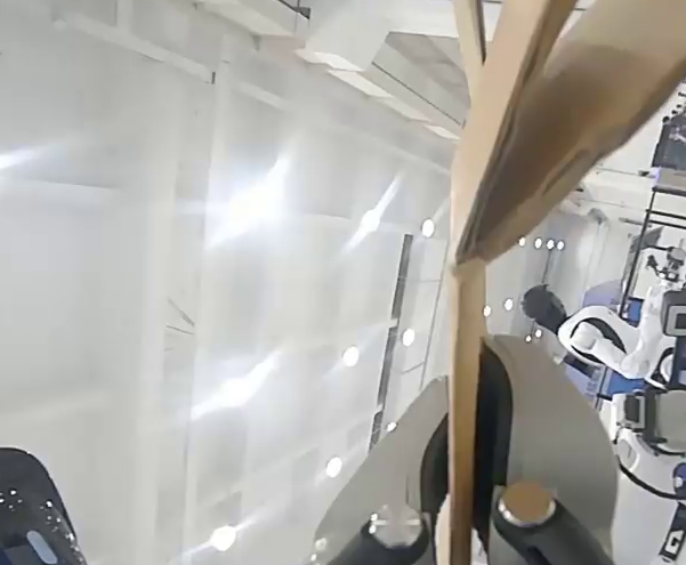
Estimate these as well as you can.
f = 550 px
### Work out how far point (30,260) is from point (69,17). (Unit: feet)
~5.0 ft

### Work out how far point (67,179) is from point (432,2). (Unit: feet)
~10.7 ft

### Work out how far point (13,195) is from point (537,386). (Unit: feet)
~13.7 ft

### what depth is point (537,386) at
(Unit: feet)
~0.3 ft

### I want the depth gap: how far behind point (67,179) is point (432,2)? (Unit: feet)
~3.3 ft

